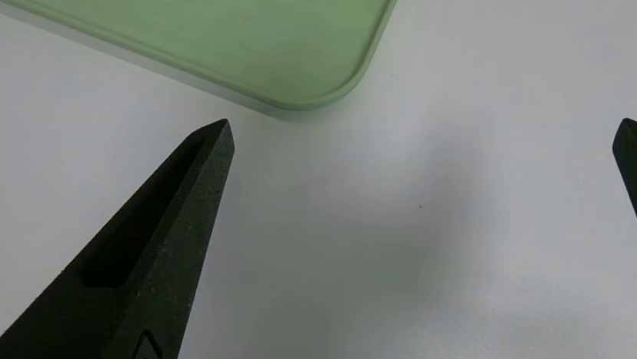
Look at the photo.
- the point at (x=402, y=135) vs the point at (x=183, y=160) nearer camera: point at (x=183, y=160)
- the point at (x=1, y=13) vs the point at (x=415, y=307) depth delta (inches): 2.0
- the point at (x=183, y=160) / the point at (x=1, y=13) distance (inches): 8.7
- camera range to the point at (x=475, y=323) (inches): 8.4
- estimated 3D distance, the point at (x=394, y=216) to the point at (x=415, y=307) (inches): 1.6
